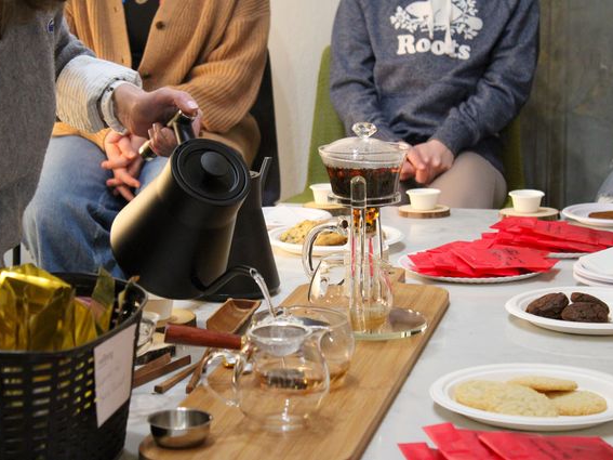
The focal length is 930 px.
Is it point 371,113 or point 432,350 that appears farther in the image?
point 371,113

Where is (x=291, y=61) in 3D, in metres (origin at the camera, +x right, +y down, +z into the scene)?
(-0.06, -0.65, 3.57)

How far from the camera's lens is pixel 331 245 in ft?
5.67

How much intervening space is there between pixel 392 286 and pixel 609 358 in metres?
0.39

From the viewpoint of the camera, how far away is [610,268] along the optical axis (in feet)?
4.80

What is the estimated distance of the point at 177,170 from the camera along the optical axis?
1.10 m

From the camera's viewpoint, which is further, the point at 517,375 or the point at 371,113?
the point at 371,113

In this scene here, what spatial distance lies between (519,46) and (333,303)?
1.97 meters

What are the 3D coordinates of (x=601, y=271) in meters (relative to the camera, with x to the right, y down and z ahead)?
(0.47, 0.06, 1.46)

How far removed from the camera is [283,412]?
34.7 inches

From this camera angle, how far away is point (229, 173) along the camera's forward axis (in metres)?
1.13

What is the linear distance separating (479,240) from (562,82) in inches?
75.1

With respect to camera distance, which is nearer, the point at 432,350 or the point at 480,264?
the point at 432,350

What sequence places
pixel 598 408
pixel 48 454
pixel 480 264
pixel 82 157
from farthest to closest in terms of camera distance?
pixel 82 157 > pixel 480 264 > pixel 598 408 > pixel 48 454

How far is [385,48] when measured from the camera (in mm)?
3089

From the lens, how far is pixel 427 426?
883 millimetres

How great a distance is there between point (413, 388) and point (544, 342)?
0.24 m

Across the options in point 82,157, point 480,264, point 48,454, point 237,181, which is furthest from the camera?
point 82,157

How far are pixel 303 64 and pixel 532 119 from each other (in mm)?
891

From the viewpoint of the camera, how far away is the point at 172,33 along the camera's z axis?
9.37 feet

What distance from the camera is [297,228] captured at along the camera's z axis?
1801 mm

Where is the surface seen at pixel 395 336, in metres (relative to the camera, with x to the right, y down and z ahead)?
(0.11, 0.13, 1.16)

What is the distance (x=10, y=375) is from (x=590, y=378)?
600 millimetres
